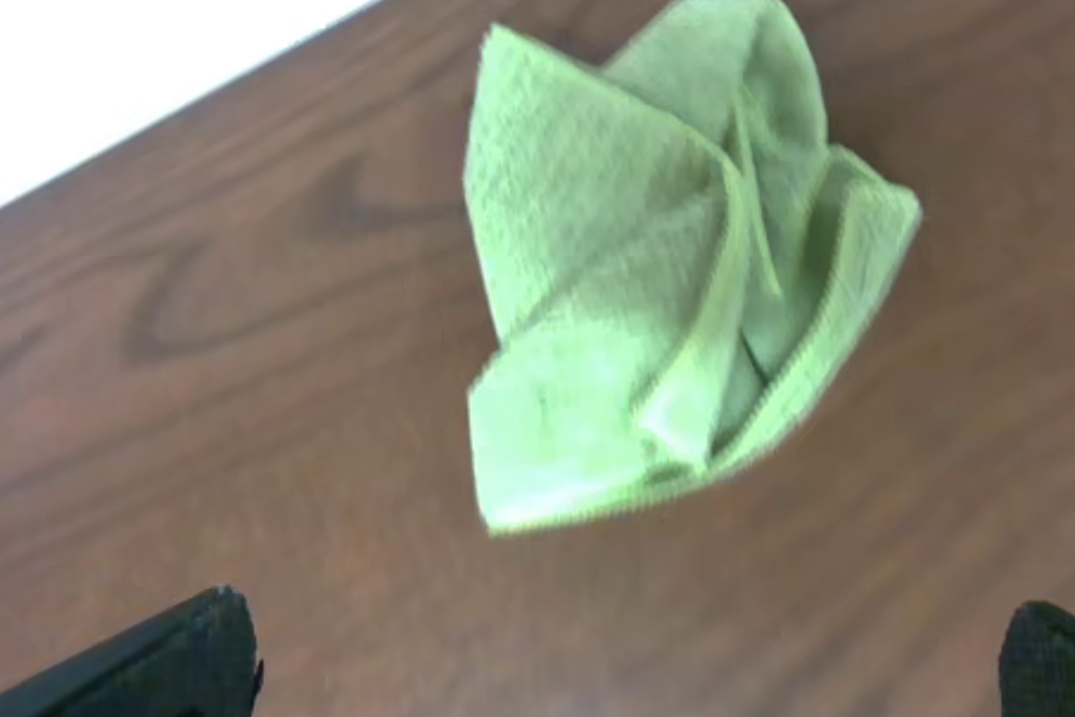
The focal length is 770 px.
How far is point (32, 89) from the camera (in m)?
0.316
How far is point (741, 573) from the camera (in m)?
0.248
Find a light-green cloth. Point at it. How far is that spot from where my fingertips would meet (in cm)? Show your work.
Where the fingertips would meet: pixel (620, 659), depth ≈ 9.5 cm
Light-green cloth: pixel (599, 150), depth ≈ 26.0 cm
Forward = object depth − fingertip depth = 26.0 − 9.5 = 16.5 cm
Right of the fingertips ≈ -0.7 cm
Down from the fingertips ≈ -11.1 cm
Total distance = √(forward² + right² + down²) = √(16.5² + (-0.7)² + (-11.1)²) = 19.9 cm
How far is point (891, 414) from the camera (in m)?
0.251
